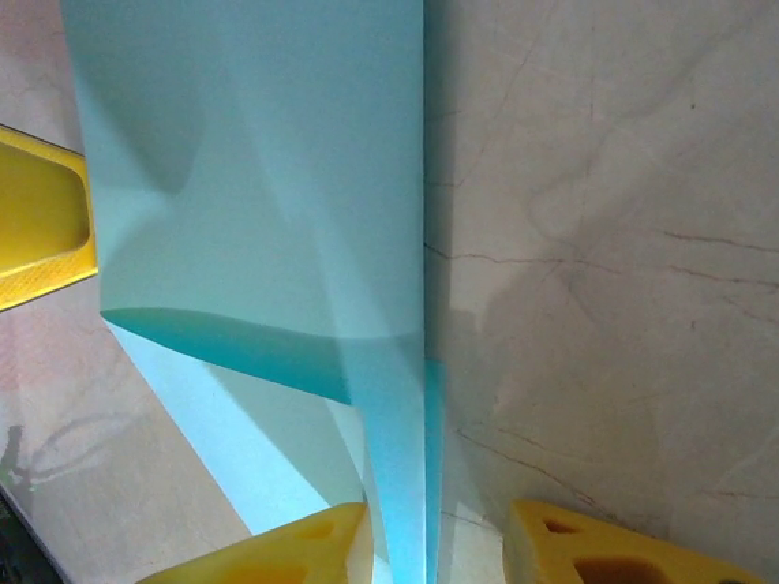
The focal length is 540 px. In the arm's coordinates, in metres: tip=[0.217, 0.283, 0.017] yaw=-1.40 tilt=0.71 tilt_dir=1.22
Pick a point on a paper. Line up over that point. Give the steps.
Paper: at (274, 205)
Where the gripper would land: (467, 511)
Gap right in the image ≈ -0.044 m
Gap up in the image ≈ 0.058 m
Image right, in the arm's axes = (cos(yaw), sin(yaw)) = (cos(-1.40), sin(-1.40)) = (0.170, -0.985)
Image up, in the arm's axes = (-sin(yaw), cos(yaw)) = (0.985, 0.170)
Move = gap right × image right + gap up × image up = -0.044 × (0.170, -0.985) + 0.058 × (0.985, 0.170) = (0.050, 0.053) m
Goal = tip + move = (0.217, 0.283) + (0.050, 0.053) = (0.267, 0.336) m
Length of the move = √(0.050² + 0.053²) = 0.073 m
Lined up before the move (within 0.02 m)? 0.073 ≥ 0.02, so no
